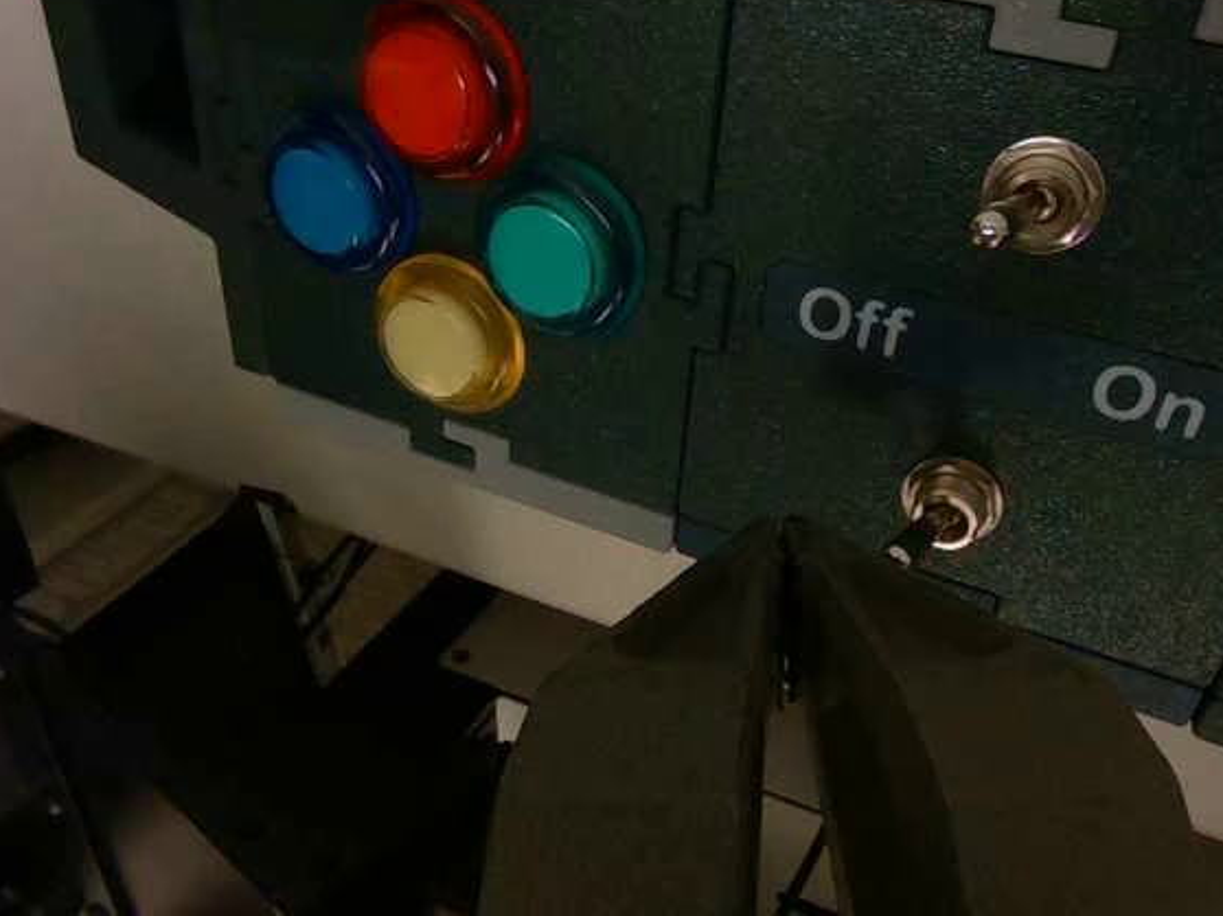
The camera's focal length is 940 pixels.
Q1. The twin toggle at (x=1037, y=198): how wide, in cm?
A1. around 1.8 centimeters

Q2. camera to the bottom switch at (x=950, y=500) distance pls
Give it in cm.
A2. around 15.8 centimeters

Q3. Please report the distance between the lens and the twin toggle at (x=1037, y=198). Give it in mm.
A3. around 133 millimeters

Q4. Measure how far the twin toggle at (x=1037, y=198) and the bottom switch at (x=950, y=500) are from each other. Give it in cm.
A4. around 5.3 centimeters

